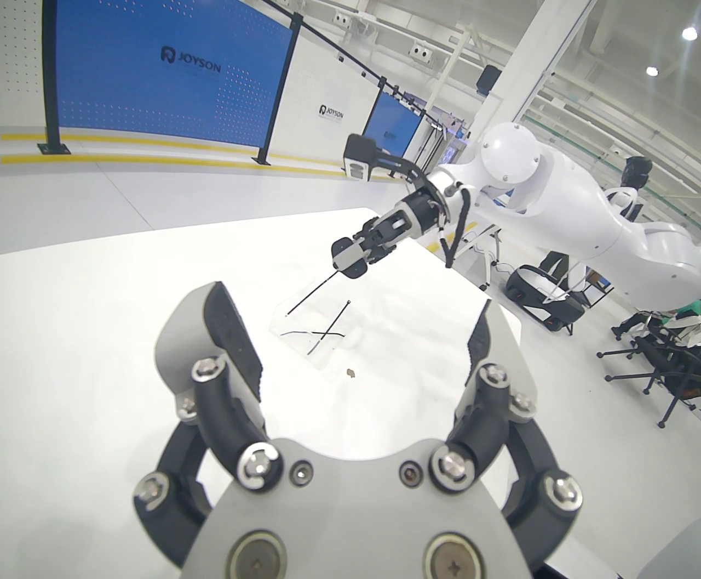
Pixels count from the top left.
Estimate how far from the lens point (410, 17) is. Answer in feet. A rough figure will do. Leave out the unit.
14

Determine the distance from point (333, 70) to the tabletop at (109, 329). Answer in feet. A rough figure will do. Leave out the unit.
10

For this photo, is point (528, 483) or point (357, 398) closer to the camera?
point (528, 483)

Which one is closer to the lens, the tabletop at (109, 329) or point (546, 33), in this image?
tabletop at (109, 329)

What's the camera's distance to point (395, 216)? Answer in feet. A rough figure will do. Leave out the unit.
1

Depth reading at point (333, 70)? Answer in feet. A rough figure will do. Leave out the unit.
8

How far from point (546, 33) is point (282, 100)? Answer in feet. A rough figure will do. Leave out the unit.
11

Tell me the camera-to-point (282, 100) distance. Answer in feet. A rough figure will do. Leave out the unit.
7

